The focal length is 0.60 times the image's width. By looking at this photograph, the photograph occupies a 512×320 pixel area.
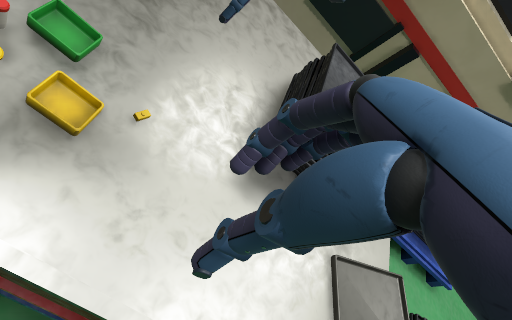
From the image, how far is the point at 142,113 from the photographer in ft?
2.664

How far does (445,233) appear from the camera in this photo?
68mm

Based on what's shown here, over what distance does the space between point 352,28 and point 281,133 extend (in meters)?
2.901

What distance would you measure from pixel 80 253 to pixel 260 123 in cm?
69.7

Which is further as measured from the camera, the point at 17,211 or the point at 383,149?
the point at 17,211

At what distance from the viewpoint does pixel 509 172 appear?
0.064 meters

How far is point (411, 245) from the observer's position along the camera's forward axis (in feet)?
9.391

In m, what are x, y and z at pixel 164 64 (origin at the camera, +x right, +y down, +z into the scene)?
(-0.275, -0.287, 0.942)

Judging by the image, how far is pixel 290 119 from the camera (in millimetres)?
175

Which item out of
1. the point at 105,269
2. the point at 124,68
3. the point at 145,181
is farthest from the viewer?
the point at 124,68

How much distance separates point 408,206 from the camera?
80 mm

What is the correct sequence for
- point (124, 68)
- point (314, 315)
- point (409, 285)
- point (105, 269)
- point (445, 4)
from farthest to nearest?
point (409, 285) > point (445, 4) > point (314, 315) > point (124, 68) > point (105, 269)

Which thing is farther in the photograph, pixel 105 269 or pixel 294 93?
pixel 294 93

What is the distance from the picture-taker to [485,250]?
60mm

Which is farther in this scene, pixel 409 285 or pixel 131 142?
pixel 409 285

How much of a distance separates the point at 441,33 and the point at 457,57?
0.890ft

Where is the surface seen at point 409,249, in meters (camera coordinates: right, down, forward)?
(1.403, 0.818, 2.869)

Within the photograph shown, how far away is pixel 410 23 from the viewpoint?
8.457 feet

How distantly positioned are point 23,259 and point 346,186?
25.47 inches

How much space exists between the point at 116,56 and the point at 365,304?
1.157m

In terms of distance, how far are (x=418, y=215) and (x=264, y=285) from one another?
88.2 centimetres

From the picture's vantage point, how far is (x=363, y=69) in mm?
3009

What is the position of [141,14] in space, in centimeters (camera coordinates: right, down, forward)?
(-34.8, -44.2, 95.3)
